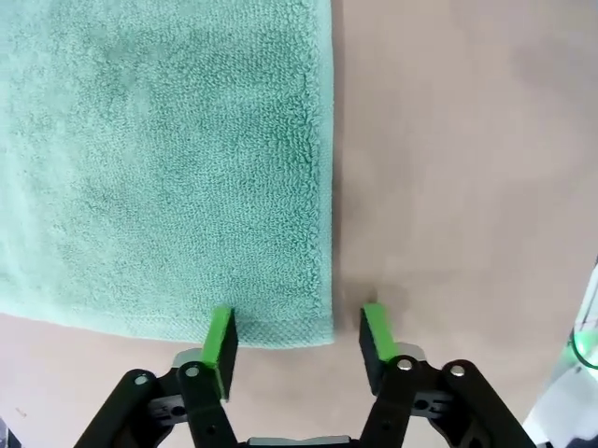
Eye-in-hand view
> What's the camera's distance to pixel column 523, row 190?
Approximately 124 millimeters.
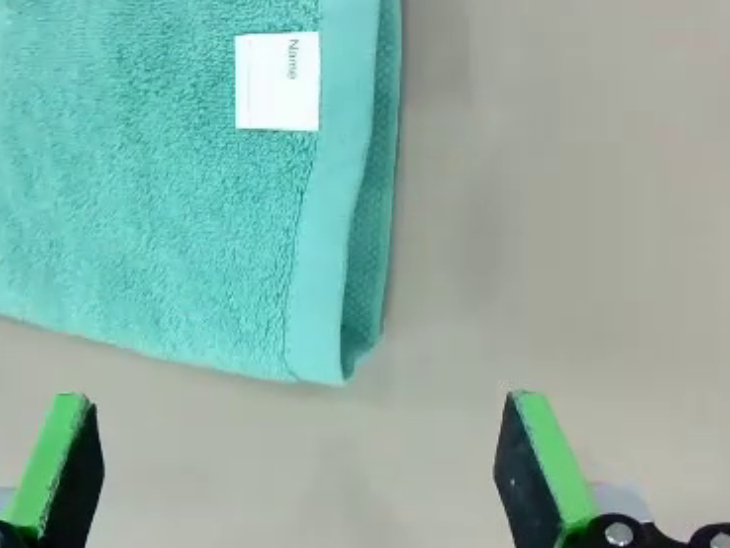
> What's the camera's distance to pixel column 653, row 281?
Approximately 222 millimeters.
